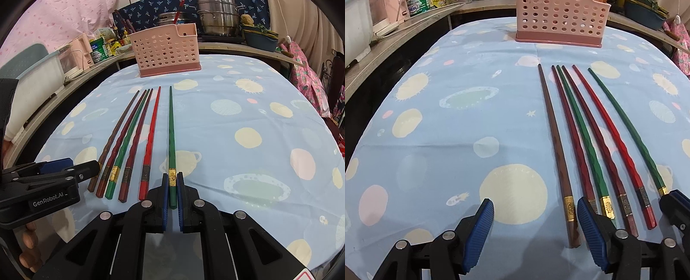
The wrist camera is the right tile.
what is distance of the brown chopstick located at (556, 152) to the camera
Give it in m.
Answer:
Roughly 0.153 m
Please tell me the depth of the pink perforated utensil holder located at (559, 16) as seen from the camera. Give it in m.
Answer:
Roughly 0.263 m
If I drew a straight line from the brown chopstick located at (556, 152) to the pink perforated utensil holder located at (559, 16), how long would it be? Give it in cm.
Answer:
Roughly 27.3 cm
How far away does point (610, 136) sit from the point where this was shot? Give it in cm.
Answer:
Roughly 16.3 cm
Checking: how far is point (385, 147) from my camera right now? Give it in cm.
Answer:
Roughly 16.8 cm
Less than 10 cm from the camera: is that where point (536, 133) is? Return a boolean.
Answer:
False
